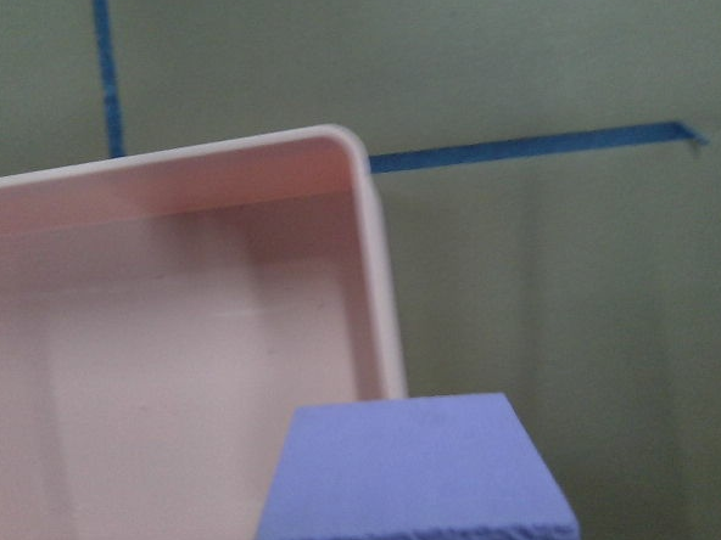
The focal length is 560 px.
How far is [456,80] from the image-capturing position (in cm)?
29.9

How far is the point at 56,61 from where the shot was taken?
0.339m

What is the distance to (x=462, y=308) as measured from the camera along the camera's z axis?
302 millimetres

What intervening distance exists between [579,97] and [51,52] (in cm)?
30.7

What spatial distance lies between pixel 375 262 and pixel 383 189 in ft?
0.345

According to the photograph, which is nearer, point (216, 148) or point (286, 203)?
point (216, 148)

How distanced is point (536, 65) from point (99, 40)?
25.3 centimetres

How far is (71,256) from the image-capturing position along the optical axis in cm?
33.8

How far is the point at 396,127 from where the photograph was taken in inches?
11.99

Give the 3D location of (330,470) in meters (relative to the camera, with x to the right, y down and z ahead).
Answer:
(-0.005, 0.036, 0.102)

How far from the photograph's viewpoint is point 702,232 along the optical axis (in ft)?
0.922

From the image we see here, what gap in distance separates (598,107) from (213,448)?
280 millimetres

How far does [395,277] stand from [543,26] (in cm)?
15.3

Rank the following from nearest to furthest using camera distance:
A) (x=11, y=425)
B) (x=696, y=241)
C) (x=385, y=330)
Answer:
(x=385, y=330) < (x=696, y=241) < (x=11, y=425)

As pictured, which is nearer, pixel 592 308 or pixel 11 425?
pixel 592 308

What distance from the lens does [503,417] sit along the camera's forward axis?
116mm

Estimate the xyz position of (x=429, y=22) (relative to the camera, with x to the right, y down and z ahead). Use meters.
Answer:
(0.037, -0.133, 0.300)

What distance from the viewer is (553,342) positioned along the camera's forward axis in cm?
29.5

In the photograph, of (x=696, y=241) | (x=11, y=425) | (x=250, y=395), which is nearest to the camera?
(x=696, y=241)

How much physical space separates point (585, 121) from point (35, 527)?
0.396m

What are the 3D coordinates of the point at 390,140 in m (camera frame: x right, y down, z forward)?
(0.016, -0.071, 0.305)

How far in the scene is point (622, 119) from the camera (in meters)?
0.285

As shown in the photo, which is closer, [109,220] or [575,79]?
[575,79]
